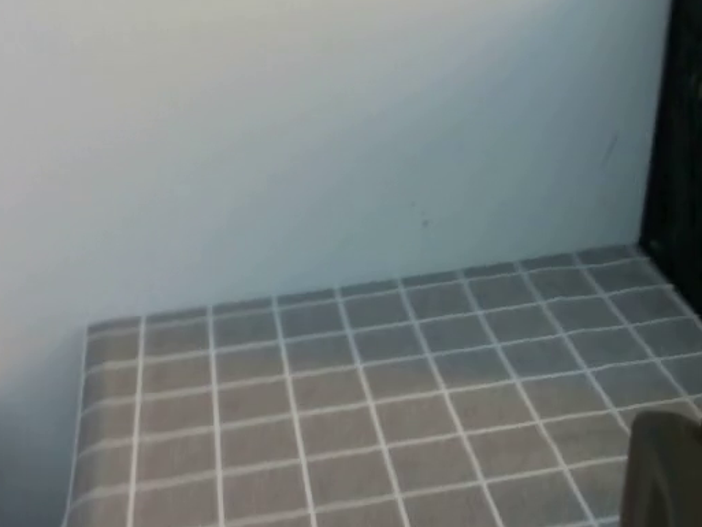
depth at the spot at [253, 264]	63 cm.
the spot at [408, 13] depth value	55 cm.
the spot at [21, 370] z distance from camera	64 cm.
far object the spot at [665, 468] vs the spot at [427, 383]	The spot at [427, 383].
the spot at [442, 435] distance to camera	51 cm.
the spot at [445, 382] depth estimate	55 cm.
